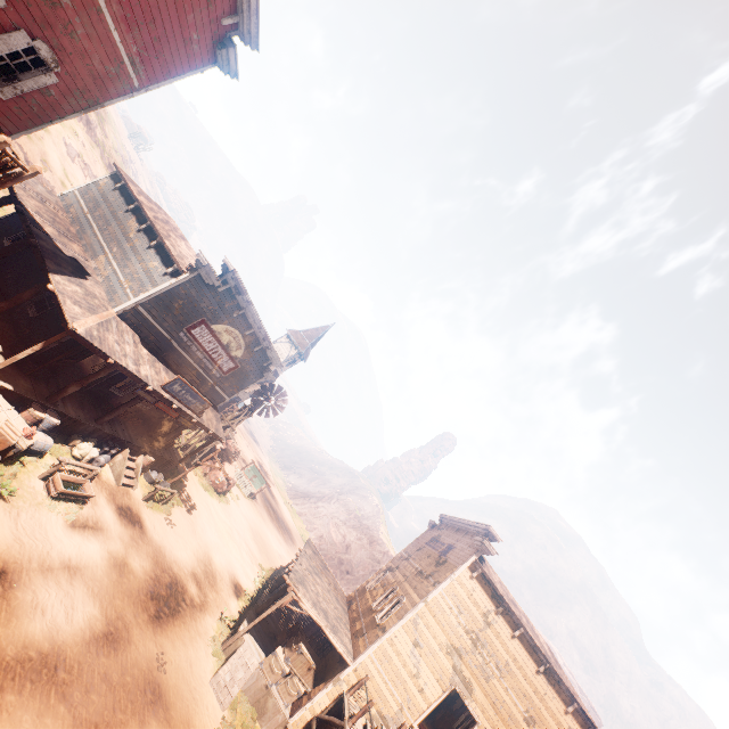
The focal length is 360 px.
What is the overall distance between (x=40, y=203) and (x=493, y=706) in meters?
27.9

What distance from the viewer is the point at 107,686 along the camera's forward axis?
30.9 ft

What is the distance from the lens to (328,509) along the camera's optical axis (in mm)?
63781

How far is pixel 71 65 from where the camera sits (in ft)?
30.4

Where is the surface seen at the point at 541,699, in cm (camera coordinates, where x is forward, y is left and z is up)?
(1570, -763, -1445)

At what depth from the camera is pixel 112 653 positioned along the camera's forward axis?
10195 millimetres

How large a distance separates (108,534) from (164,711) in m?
5.79

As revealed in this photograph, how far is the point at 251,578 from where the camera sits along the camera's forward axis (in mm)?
23750

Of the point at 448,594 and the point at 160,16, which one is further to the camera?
the point at 448,594

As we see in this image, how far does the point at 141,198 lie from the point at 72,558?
1456cm

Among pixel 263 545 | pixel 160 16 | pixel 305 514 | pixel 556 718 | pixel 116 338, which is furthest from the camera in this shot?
pixel 305 514

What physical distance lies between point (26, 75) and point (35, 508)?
1155cm

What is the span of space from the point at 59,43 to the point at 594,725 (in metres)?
29.2

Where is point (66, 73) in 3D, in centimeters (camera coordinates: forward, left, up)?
(939, 767, 750)

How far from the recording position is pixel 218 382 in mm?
20734

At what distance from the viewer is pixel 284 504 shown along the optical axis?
55.9 metres

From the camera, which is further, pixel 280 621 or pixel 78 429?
pixel 280 621

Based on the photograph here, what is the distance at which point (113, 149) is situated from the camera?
199ft

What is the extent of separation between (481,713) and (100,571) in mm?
16082

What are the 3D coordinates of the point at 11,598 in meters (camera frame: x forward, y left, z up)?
(8.52, 8.24, -5.47)

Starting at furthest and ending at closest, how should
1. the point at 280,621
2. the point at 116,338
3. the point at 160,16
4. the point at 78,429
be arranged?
the point at 280,621
the point at 78,429
the point at 116,338
the point at 160,16

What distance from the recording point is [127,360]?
13.1m

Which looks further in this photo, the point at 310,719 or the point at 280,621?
the point at 280,621
